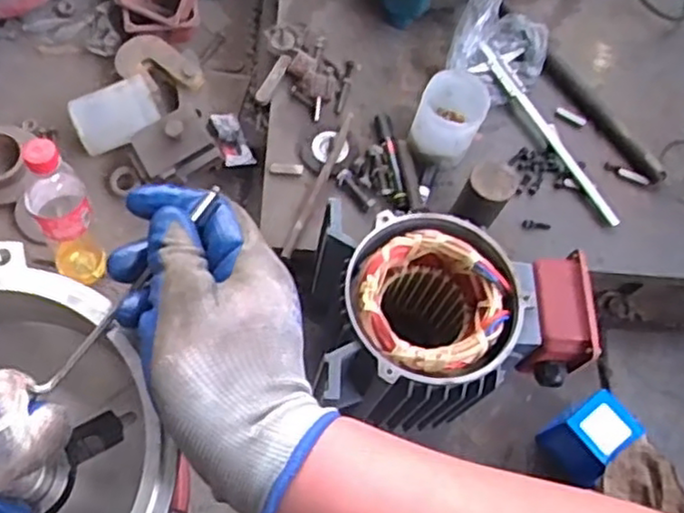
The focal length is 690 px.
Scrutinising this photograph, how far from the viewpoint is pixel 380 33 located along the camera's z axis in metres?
0.94

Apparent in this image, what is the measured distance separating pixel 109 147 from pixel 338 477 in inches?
27.70

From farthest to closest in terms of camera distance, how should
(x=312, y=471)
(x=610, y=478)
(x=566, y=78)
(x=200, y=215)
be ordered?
(x=566, y=78)
(x=610, y=478)
(x=200, y=215)
(x=312, y=471)

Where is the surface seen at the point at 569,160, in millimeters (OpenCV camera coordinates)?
(284, -120, 888)

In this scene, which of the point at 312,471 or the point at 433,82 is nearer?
the point at 312,471

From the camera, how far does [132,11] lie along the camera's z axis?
971 mm

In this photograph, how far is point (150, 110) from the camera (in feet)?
2.89

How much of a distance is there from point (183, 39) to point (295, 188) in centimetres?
35.3

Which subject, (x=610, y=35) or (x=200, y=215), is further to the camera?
(x=610, y=35)

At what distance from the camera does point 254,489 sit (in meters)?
0.30

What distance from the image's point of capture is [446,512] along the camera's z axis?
279 millimetres

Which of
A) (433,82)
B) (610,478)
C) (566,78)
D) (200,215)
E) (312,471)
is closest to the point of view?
(312,471)

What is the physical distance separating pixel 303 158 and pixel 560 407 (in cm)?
42.7

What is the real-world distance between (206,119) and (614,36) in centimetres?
58.4

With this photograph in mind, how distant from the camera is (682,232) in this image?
864 millimetres

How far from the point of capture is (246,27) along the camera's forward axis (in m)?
1.04

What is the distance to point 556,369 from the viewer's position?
657 mm

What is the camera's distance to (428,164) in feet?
2.81

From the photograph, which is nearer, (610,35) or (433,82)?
(433,82)

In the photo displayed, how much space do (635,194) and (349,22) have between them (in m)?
0.43

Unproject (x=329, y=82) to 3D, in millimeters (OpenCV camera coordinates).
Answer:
(-16, -218, 869)

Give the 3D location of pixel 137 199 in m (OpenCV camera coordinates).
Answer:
(-0.109, -0.030, 0.363)

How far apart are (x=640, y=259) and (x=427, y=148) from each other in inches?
11.23
